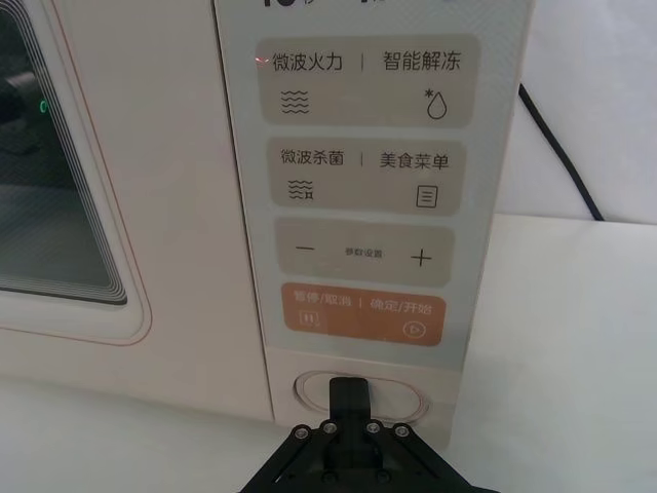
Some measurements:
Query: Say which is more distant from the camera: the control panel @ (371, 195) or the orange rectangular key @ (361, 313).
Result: the orange rectangular key
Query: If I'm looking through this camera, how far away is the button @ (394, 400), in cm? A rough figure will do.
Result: 17 cm
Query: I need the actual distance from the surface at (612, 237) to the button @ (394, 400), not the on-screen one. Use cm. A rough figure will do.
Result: 33 cm
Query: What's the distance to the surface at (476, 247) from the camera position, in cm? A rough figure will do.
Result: 13 cm
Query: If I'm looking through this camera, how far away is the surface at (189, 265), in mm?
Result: 157 mm
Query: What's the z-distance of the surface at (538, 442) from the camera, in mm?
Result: 204 mm
